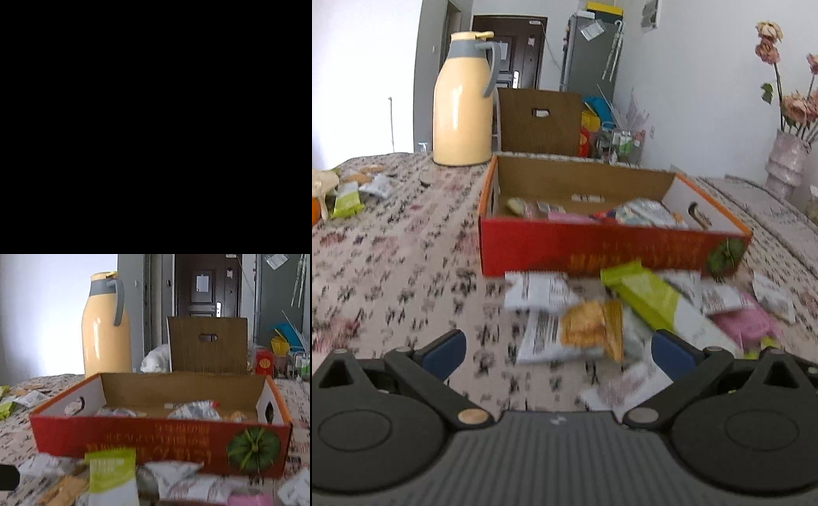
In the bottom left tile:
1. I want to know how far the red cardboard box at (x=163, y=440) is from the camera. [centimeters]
29.4
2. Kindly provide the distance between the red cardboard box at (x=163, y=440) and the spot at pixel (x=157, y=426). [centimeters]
1.7
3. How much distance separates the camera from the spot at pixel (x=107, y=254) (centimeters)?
281.7
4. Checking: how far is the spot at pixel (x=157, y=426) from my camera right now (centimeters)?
29.1
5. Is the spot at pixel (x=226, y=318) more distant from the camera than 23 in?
Yes
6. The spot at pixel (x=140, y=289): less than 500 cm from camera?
Yes
